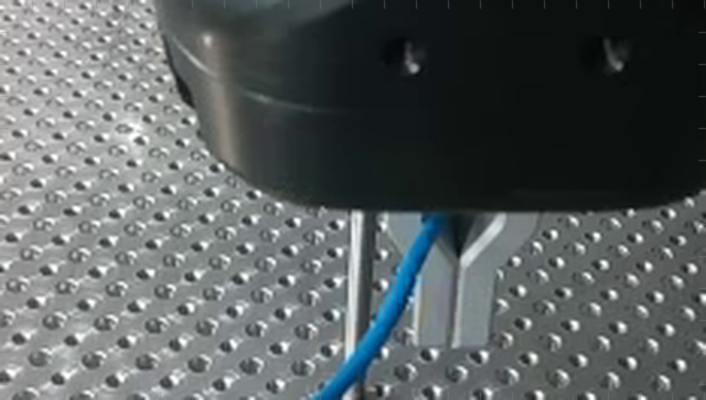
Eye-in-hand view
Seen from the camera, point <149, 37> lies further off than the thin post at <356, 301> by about 26 centimetres.
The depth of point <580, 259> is 41 centimetres.
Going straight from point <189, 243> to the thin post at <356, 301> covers 13 centimetres.
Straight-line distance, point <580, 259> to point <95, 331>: 21 centimetres.
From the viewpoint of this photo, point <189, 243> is 41 centimetres away.
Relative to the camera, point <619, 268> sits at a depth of 41 centimetres.
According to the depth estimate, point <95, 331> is 37 centimetres from the camera.
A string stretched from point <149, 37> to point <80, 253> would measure 19 centimetres.
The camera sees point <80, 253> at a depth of 40 centimetres.
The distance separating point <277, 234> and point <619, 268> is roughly 16 centimetres.
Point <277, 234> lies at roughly 42 centimetres from the camera.
